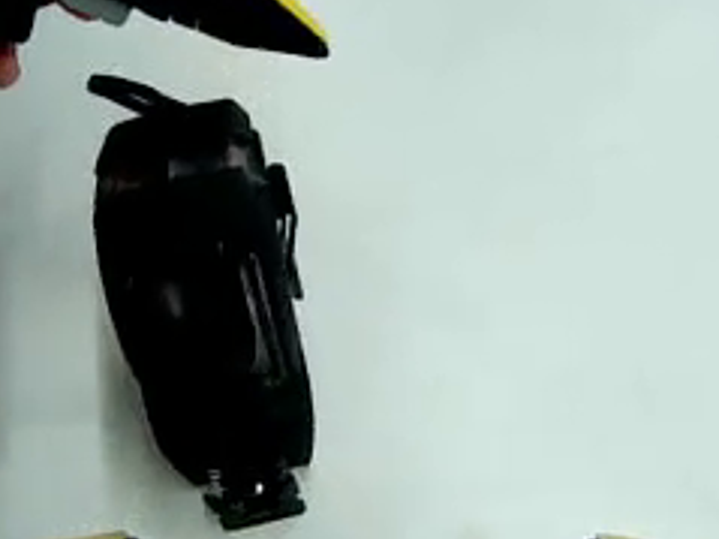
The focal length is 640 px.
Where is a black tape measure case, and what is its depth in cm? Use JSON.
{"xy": [194, 221], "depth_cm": 14.7}
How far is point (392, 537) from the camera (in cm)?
16.1
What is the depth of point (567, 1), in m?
0.38
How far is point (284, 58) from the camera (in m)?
0.34
